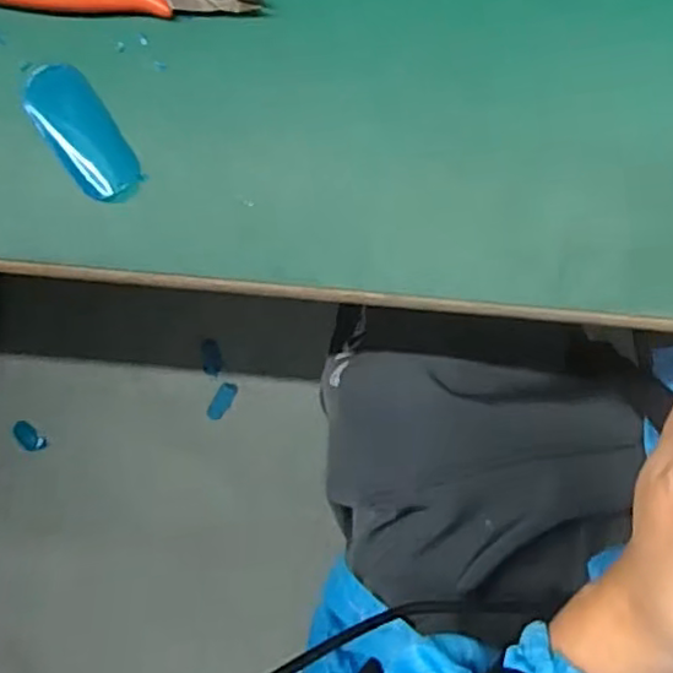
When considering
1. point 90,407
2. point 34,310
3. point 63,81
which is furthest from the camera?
point 90,407

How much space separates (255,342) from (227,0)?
2.623ft

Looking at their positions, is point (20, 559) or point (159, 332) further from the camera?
point (20, 559)

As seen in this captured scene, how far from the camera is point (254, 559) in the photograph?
3.831ft

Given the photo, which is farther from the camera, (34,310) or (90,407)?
(90,407)

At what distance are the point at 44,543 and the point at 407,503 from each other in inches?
36.20

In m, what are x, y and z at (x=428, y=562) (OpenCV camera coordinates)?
(0.054, 0.126, 0.433)

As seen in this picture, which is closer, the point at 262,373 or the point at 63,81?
the point at 63,81

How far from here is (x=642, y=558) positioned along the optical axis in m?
0.248

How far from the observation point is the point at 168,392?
107.6 centimetres

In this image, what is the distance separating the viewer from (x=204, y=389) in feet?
3.546

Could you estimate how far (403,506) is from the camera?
44.4cm

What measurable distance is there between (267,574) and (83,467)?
1.015ft

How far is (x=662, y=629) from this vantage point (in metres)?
0.238

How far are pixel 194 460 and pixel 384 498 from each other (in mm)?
719

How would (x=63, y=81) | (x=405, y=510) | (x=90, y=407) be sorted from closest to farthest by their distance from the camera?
1. (x=63, y=81)
2. (x=405, y=510)
3. (x=90, y=407)

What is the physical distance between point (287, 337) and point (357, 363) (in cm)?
59.4

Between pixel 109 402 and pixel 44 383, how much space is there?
87 mm

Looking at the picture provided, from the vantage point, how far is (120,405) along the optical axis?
3.571 ft

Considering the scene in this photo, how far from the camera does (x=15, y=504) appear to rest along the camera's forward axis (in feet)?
3.812

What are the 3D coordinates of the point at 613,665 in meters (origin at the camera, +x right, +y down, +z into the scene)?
(0.096, 0.112, 0.258)

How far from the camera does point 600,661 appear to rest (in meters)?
0.260

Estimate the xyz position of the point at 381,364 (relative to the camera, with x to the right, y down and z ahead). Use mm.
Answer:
(30, 16, 465)
